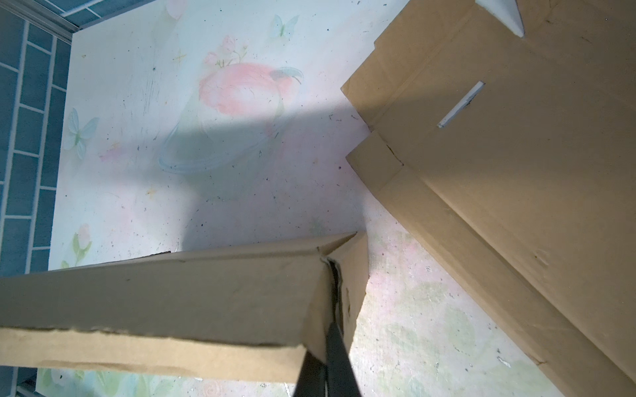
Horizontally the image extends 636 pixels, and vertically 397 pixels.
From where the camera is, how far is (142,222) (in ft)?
1.248

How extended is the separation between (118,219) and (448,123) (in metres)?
0.536

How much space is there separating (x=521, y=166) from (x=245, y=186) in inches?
12.52

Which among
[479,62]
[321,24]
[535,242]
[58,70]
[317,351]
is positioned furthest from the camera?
[58,70]

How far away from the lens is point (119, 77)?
1.407ft

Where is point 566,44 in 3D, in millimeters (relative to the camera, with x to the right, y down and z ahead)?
(228, -145, 211)

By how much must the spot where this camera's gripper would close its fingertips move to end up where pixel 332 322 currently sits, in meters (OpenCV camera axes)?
(0.005, -0.007, -0.002)

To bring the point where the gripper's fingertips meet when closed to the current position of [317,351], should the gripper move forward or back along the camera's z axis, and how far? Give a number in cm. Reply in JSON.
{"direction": "back", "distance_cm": 1.8}

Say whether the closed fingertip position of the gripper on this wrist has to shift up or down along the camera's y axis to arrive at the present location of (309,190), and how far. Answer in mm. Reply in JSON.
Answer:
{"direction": "up", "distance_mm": 70}

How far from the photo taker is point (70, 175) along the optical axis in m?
0.458

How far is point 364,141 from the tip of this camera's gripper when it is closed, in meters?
0.193

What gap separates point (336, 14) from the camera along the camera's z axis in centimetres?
29.2

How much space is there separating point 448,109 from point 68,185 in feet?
2.273

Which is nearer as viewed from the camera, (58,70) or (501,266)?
(501,266)

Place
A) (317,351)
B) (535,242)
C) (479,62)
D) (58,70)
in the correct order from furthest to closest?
(58,70) → (479,62) → (535,242) → (317,351)

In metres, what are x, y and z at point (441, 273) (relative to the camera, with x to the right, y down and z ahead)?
(0.122, 0.064, 0.233)

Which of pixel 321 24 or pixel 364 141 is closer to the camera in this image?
pixel 364 141

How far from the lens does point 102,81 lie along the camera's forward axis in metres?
0.444

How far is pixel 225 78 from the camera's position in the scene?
0.345 meters

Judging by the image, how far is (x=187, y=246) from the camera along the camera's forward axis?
1.131ft

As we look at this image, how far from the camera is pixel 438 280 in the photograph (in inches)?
9.17

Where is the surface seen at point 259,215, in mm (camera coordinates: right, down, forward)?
(-88, 10, 307)

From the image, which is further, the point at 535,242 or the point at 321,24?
the point at 321,24

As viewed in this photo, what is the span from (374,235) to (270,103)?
220mm

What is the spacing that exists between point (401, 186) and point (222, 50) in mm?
337

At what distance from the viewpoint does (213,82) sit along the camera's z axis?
351 mm

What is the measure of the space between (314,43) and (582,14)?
10.66 inches
